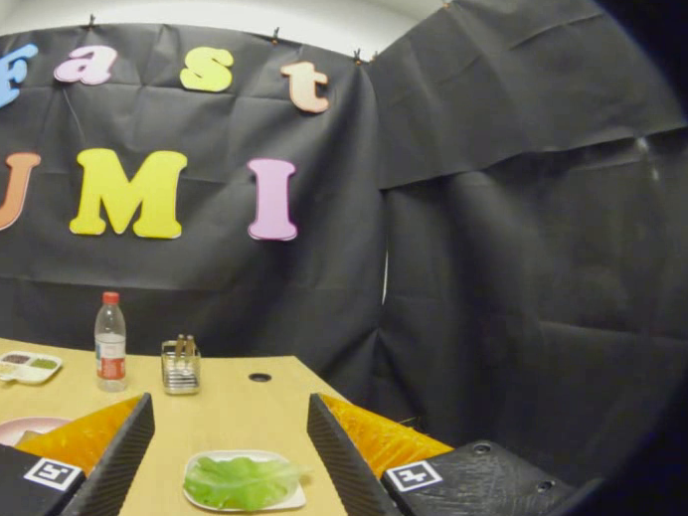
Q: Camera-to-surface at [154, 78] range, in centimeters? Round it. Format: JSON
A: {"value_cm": 79}
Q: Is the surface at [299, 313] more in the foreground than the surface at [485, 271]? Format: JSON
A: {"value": false}
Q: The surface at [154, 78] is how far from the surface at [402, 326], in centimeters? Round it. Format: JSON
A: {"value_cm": 129}
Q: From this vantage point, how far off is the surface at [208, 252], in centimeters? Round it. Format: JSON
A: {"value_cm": 90}
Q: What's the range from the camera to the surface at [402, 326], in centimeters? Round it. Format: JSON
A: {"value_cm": 105}
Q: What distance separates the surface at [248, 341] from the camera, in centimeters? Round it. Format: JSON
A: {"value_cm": 99}
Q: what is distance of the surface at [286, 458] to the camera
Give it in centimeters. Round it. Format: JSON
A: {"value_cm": 36}
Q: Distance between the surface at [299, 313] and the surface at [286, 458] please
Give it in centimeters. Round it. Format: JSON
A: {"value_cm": 71}
